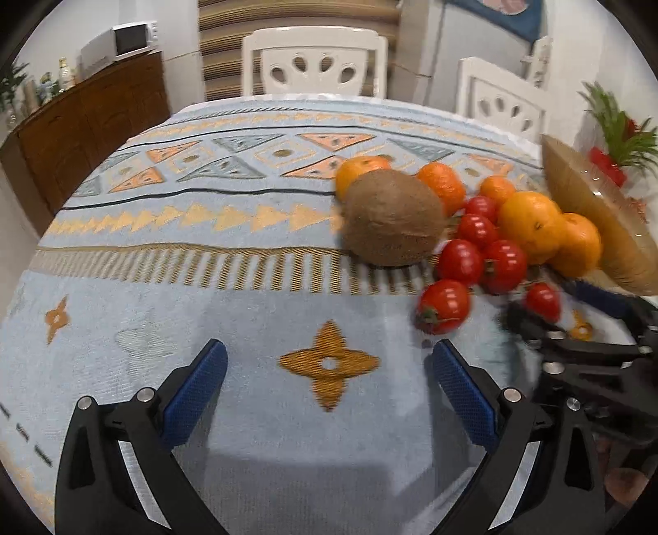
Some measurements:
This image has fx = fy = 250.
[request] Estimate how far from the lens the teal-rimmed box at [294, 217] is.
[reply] There isn't a teal-rimmed box in this view.
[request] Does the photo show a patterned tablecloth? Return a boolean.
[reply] true
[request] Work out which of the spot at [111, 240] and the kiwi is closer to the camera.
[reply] the kiwi
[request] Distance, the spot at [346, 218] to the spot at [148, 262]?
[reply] 13.1 cm
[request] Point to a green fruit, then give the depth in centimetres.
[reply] There isn't a green fruit in this view.
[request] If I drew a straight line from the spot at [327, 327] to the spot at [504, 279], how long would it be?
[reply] 10.6 cm
